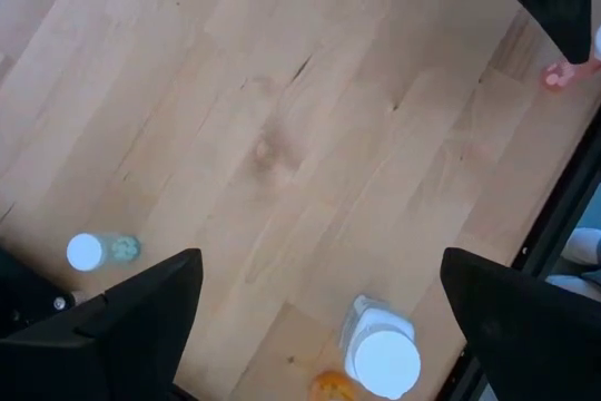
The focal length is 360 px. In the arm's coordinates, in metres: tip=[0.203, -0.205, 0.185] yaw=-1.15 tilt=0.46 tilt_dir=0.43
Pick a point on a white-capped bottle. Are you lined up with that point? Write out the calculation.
White-capped bottle: at (383, 355)
Spot straight below the gripper: (300, 253)
Error right in the image ≈ 0.047 m
Error up in the image ≈ -0.059 m
Image right, in the arm's axes = (cos(yaw), sin(yaw)) = (cos(-1.15), sin(-1.15)) = (0.408, -0.913)
Image up, in the arm's axes = (-sin(yaw), cos(yaw)) = (0.913, 0.408)
Move = error right × image right + error up × image up = 0.047 × (0.408, -0.913) + (-0.059) × (0.913, 0.408) = (-0.035, -0.067) m
Goal = tip + move = (0.203, -0.205) + (-0.035, -0.067) = (0.168, -0.272) m
Length of the move = √((-0.035)² + (-0.067)²) = 0.076 m
Lined up (within 0.02 m)? 0.076 ≥ 0.02, so no
